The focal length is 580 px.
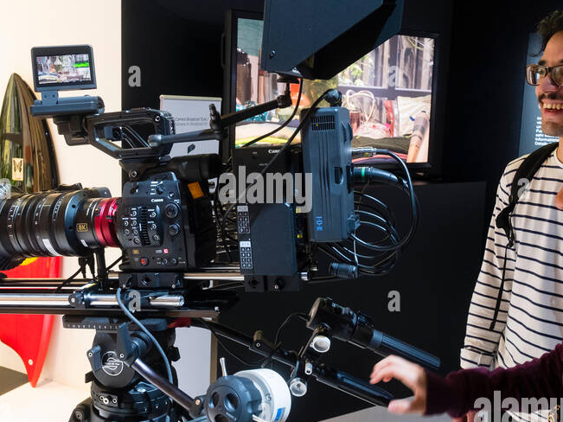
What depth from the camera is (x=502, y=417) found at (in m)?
1.25

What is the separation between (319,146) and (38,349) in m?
2.36

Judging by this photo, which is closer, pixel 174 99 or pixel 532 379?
pixel 532 379

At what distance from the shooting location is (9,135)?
2.76m

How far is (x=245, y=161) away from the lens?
3.57 feet

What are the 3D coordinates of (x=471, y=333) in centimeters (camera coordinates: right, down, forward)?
(55, 36, 171)

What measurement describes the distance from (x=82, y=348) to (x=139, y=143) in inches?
75.6

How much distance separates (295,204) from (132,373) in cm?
51

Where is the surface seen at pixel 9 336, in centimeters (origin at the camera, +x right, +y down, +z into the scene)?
(-140, 65, 293)

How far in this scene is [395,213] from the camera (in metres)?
2.64

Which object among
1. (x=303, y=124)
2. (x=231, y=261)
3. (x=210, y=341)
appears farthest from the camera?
(x=210, y=341)

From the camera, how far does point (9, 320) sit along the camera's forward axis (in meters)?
2.90

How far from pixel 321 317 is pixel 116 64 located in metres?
1.73

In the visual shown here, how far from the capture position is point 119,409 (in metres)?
1.24

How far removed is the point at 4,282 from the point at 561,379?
120cm

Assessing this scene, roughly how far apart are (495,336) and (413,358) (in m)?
0.64

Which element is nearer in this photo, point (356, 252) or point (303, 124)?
point (303, 124)

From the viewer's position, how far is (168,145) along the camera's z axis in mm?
1220

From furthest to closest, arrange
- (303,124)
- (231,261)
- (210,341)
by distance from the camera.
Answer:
(210,341)
(231,261)
(303,124)

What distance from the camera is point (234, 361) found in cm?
239

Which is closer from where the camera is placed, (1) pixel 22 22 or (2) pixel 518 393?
(2) pixel 518 393

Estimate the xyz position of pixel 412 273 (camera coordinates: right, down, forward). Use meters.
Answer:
(0.62, 0.30, 2.78)

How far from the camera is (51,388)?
2.88m
